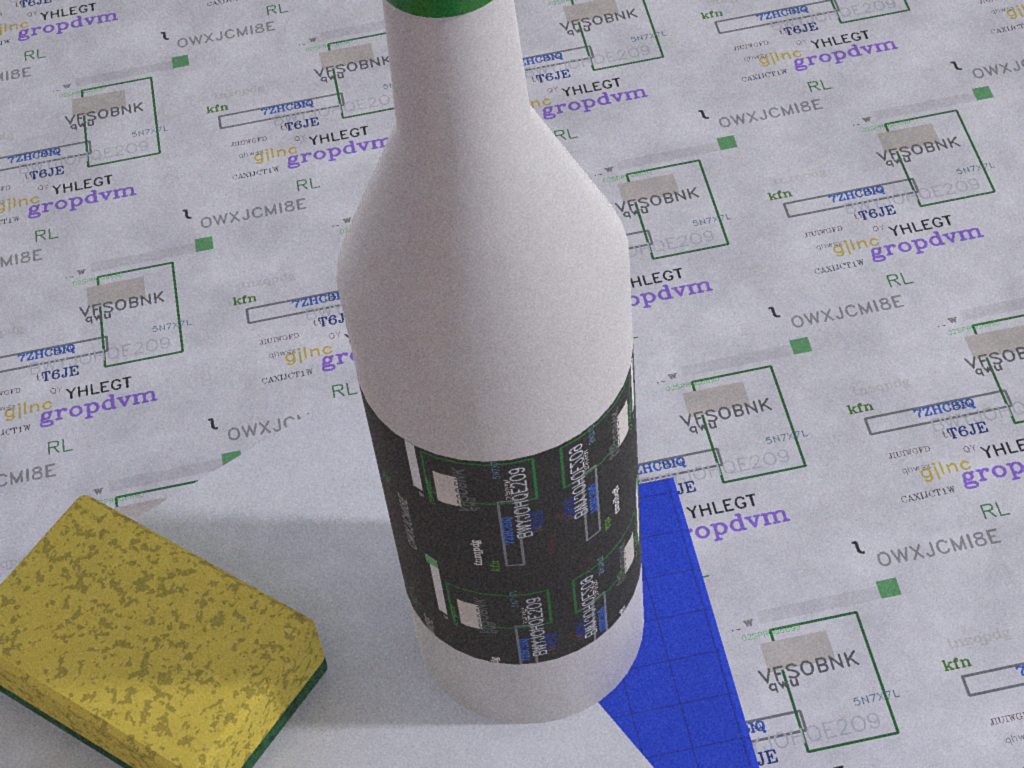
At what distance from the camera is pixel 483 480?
517 millimetres

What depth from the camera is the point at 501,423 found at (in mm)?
497

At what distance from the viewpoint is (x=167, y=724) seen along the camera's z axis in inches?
23.84

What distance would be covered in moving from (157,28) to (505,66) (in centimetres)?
142.8

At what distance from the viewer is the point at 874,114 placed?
5.484 feet

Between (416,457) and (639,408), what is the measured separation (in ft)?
3.258

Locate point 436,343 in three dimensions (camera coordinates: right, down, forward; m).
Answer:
(-0.019, -0.010, 0.478)

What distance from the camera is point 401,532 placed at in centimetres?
56.9

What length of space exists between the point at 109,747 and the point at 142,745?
2.4 centimetres

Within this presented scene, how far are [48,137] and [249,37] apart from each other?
20.5 centimetres

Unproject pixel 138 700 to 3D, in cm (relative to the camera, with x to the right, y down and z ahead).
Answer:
(-11.7, 9.9, 61.1)

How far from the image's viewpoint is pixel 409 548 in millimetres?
571

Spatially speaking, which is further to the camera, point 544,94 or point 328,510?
point 544,94

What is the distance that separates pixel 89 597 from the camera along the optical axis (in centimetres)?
63.5

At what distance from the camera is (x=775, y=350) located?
1.528m

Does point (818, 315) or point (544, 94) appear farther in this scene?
point (544, 94)

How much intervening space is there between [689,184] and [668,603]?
3.344 ft

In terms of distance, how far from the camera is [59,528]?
65.2cm

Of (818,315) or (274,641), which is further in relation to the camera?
(818,315)

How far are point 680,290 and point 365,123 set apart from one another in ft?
1.099

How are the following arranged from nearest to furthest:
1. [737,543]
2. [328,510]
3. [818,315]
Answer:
[328,510] < [737,543] < [818,315]

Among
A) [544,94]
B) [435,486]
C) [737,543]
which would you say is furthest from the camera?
[544,94]

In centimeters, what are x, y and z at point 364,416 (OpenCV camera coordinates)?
(-11.5, 2.5, 151.9)
